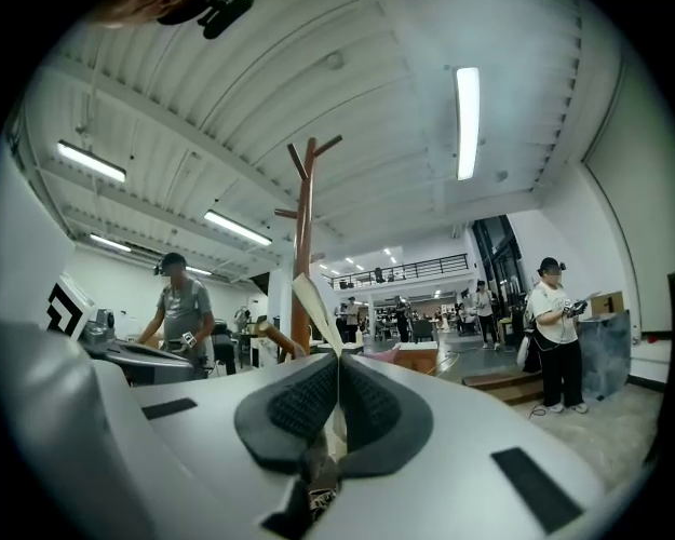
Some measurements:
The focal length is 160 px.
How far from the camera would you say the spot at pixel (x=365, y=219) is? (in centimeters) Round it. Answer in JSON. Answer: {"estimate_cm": 312}
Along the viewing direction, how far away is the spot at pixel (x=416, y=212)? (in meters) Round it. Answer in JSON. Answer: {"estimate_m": 2.84}
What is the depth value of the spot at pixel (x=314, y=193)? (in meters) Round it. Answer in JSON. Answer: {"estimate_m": 2.45}
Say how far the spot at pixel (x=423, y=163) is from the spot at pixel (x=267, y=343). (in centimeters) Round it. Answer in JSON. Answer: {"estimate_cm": 466}
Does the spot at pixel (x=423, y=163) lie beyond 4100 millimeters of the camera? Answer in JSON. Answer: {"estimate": false}
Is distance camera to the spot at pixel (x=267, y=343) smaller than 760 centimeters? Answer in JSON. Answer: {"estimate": true}
